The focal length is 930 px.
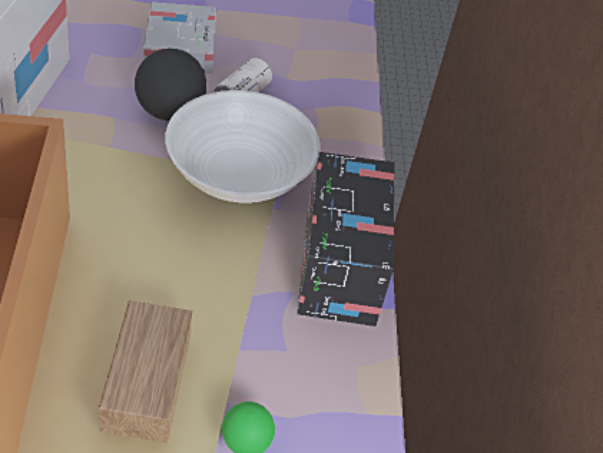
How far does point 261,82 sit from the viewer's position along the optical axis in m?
0.971

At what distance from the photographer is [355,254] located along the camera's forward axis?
75.0 cm

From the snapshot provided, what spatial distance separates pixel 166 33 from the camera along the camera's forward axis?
1.001 meters

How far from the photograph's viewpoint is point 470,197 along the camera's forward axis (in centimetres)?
103.2

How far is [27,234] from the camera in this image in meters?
0.661

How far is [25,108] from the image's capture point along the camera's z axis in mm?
900

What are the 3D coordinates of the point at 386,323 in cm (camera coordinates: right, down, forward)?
(7.1, 8.2, 80.5)

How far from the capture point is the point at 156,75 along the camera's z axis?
2.926ft

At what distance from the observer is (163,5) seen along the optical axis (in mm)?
1037

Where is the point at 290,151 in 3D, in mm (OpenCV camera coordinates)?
(-11, -74, 913)

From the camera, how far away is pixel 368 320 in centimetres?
79.5
